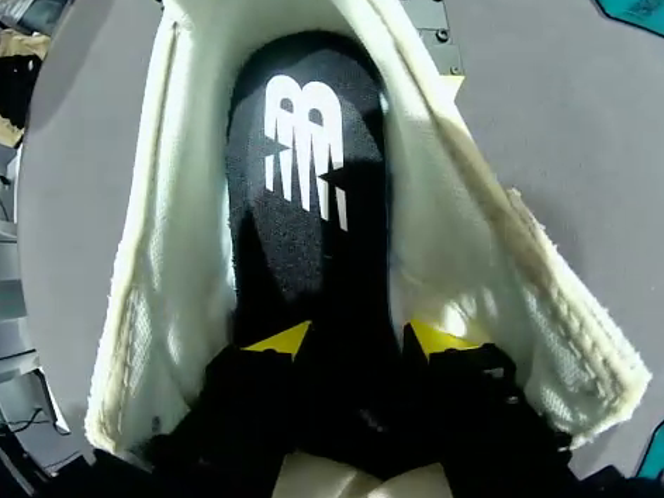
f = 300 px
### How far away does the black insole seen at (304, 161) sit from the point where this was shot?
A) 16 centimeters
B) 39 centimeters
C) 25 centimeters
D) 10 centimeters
D

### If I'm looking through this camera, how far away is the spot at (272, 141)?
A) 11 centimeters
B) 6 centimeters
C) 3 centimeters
A

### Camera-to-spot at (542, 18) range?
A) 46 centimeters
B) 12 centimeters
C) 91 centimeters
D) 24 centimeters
B

